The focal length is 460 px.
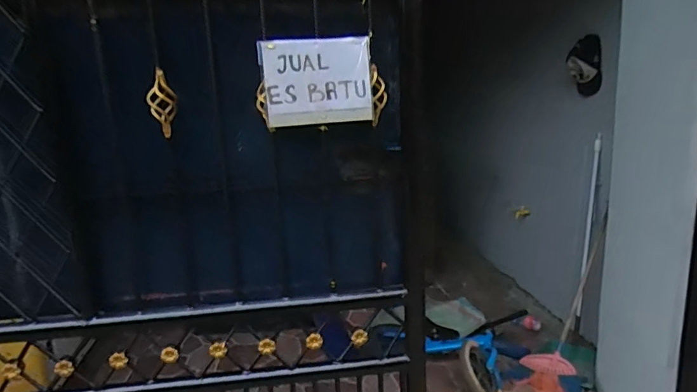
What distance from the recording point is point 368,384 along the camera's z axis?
5.718 feet

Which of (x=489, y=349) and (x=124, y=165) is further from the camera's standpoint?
(x=489, y=349)

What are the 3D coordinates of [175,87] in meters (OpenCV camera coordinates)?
(-0.385, -0.241, 1.031)

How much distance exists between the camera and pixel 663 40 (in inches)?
61.07

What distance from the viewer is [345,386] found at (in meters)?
1.738

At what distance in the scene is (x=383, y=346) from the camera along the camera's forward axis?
1226 millimetres

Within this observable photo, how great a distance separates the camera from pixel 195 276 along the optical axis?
1140 millimetres

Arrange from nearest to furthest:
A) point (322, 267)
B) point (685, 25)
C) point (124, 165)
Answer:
point (124, 165)
point (322, 267)
point (685, 25)

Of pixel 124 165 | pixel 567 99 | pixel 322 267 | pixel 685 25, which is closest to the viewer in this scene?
pixel 124 165

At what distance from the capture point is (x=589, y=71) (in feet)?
7.134

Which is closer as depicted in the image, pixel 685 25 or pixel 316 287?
pixel 316 287

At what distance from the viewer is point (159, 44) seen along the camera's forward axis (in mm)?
999

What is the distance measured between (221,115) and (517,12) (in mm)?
1844

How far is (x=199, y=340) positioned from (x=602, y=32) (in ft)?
6.866

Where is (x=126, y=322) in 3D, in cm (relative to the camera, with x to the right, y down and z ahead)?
(-53.4, 30.5, 111.5)

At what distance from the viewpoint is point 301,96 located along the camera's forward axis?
105.0cm

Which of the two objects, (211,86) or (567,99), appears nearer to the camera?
(211,86)

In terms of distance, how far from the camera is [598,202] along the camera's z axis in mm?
2037

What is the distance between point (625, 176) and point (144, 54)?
5.544 feet

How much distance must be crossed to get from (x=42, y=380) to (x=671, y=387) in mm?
1902

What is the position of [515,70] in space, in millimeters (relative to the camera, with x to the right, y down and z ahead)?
(885, -666, 2451)

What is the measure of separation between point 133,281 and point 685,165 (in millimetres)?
1670

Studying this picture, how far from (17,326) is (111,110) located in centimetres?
54.5
